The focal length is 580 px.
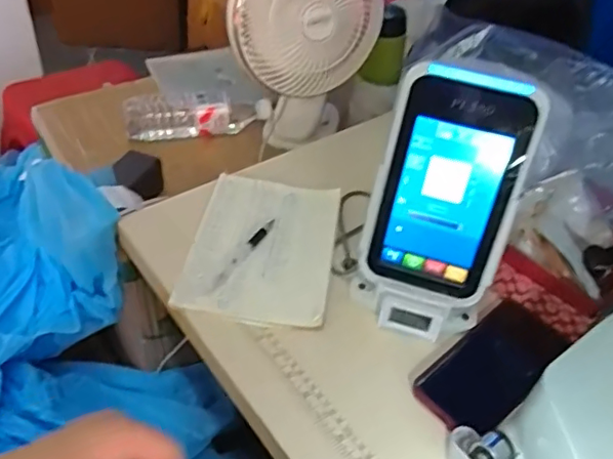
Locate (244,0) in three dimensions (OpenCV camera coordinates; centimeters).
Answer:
(-7.6, -28.2, 71.7)

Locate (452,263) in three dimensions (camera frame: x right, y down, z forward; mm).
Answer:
(145, 34, 578)

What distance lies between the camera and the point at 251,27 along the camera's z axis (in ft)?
2.454

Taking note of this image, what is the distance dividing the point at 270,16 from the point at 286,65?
0.075m

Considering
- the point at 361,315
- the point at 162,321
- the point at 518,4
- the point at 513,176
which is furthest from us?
the point at 518,4

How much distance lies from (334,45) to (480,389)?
1.710ft

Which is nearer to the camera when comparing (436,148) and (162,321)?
(436,148)

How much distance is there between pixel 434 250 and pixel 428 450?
7.35 inches

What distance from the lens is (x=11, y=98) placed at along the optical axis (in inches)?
48.94

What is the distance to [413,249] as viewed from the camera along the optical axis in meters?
0.583

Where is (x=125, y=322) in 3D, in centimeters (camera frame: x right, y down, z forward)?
(-27.3, 14.0, 88.1)

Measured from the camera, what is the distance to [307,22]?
0.749 m

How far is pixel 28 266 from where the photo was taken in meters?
0.909

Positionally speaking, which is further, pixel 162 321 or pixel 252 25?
pixel 162 321

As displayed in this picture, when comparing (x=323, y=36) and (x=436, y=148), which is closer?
(x=436, y=148)

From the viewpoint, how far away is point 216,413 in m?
0.941

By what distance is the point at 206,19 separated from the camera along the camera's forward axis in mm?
1758

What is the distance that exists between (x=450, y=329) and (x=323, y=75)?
1.384 ft

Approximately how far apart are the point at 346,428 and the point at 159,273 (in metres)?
0.341

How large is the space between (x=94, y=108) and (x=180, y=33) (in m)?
1.545

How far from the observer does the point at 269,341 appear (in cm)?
57.9

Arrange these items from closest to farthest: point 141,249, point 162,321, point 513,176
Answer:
1. point 513,176
2. point 141,249
3. point 162,321

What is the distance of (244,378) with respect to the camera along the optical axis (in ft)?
1.826
